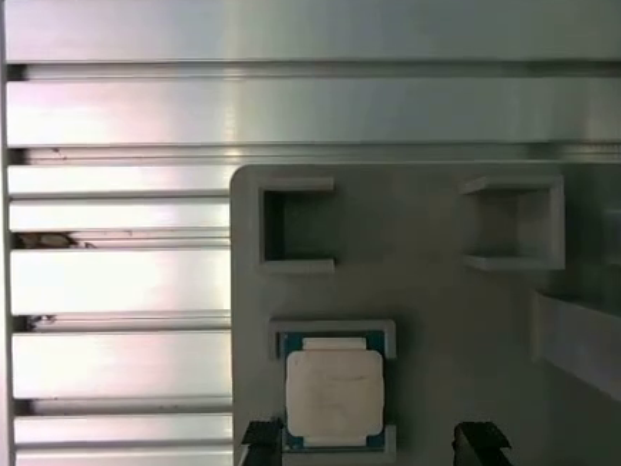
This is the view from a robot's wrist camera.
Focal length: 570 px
**Who is nearer to the camera, the surface at 607,374 or the surface at 165,392? Answer in a sentence.**
Depth-wise, of the surface at 607,374 and the surface at 165,392, the nearer is the surface at 607,374.

**What is the distance between the camera and the surface at 588,127? Answer in a sentence.**
The surface at 588,127 appears at a camera distance of 26.5 centimetres.

**From this vantage point, how far off is the surface at 151,341? Answer in a sentence.**
Looking through the camera, the surface at 151,341 is about 27.2 centimetres away.

